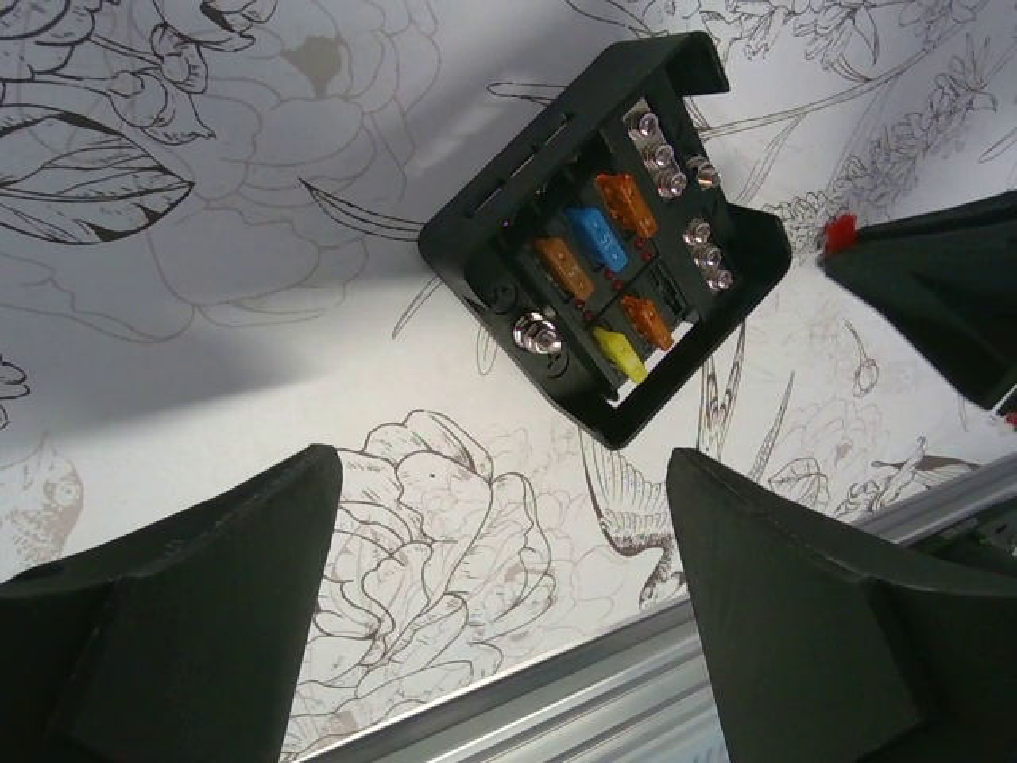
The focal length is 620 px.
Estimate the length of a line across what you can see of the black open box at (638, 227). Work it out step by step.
True size ~ 9.1 cm
Edge pixels: (534, 120), (735, 327)
Apparent size = sqrt((735 - 534)**2 + (327 - 120)**2) = 289 px
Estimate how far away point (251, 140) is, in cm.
14.4
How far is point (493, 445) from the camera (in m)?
0.213
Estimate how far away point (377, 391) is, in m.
0.184
